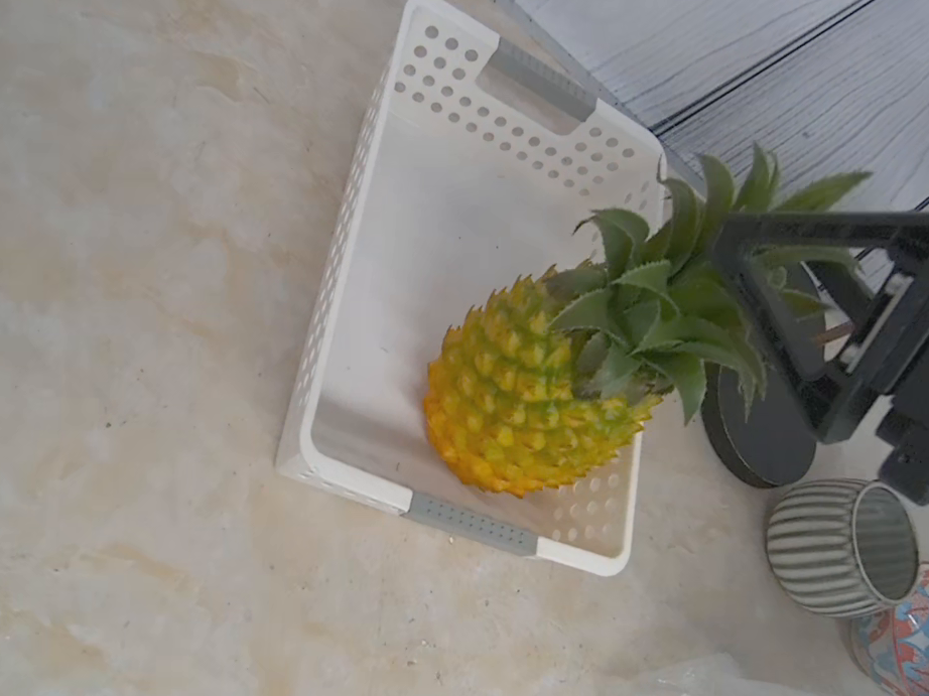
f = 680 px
quick depth q: does the white basket seen at (357, 205) need to go farther from the cam or closer to the cam to get to the patterned dish seen at (921, 644)? Format: JSON
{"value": "farther"}
With the white basket seen at (357, 205) as the goal, is the required motion of the patterned dish seen at (921, 644) to the left or to the right in the image? Format: JSON
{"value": "left"}
From the camera's view, compared with the striped cup, is the white basket seen at (357, 205) right or left? Format: JSON
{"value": "left"}
Is the striped cup narrow enough to fit between gripper fingers that open to 0.05 metres? Format: JSON
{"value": false}
which way does the striped cup move in the image to get to the white basket seen at (357, 205), up or down? Format: JSON
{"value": "up"}
To put the white basket seen at (357, 205) at the patterned dish seen at (921, 644), which way in the frame must it move? Answer with up or down. Format: JSON
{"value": "down"}
